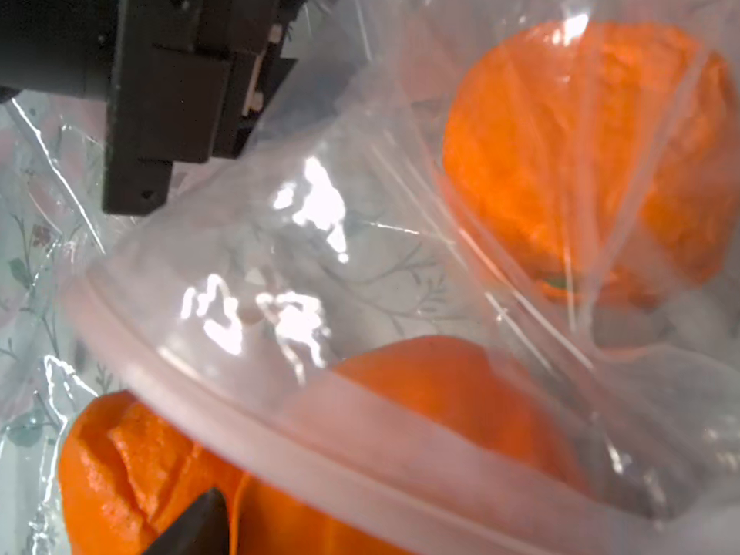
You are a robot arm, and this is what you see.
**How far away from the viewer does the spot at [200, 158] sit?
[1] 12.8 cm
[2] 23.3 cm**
1

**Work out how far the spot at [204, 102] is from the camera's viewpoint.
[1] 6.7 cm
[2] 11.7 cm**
2

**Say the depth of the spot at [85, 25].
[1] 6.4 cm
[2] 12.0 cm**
2

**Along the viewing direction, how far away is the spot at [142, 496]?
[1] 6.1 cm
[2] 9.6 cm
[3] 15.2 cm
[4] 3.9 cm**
2

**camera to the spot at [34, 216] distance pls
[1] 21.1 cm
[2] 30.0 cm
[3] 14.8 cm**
2

